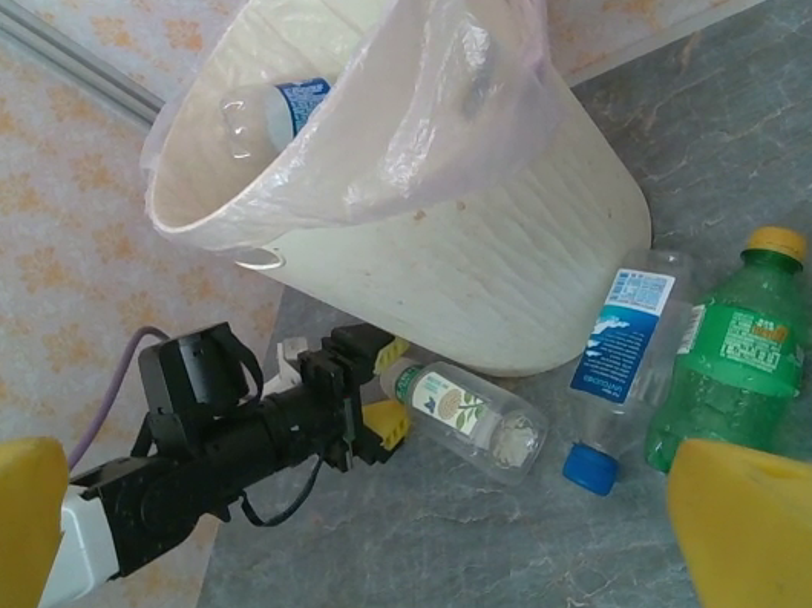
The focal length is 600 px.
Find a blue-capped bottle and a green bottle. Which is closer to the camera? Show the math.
Blue-capped bottle: at (622, 377), depth ≈ 36.8 cm
Green bottle: at (740, 356), depth ≈ 32.2 cm
Compare the depths: 32.2 < 36.8
Answer: green bottle
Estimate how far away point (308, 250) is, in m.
0.33
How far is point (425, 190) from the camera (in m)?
0.29
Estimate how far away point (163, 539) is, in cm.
38.1
